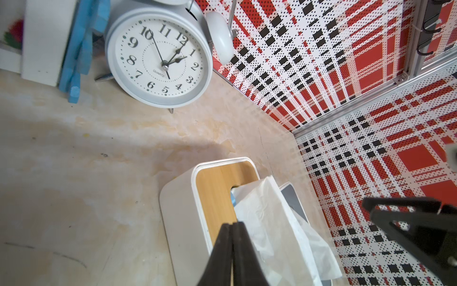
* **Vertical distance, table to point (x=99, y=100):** 0.0 centimetres
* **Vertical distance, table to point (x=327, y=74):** 22.1 centimetres
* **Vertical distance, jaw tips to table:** 10.5 centimetres
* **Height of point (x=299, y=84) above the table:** 13.1 centimetres
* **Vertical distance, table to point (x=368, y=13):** 34.6 centimetres
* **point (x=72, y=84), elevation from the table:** 2.5 centimetres
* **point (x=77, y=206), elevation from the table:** 0.0 centimetres
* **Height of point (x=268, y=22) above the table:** 15.2 centimetres
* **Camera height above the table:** 17.7 centimetres
